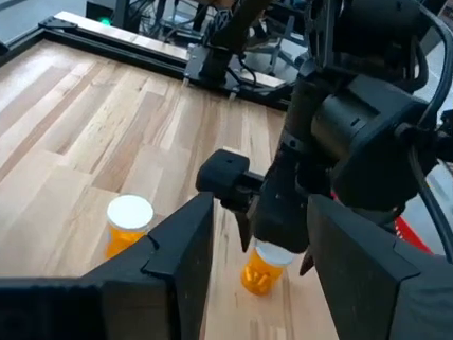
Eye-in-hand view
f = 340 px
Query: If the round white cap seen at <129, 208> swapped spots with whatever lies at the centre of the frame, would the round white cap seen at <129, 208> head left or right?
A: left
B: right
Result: B
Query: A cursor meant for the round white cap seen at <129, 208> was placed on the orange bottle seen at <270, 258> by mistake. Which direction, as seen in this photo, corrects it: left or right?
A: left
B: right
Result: A
